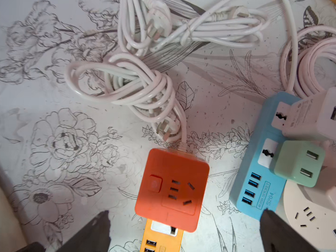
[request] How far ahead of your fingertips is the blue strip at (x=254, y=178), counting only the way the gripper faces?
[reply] 3.8 in.
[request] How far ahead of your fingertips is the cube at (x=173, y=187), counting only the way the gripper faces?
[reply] 1.8 in.
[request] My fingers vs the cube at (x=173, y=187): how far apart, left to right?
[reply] 0.5 in to the left.
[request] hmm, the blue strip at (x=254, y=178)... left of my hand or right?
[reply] Right.
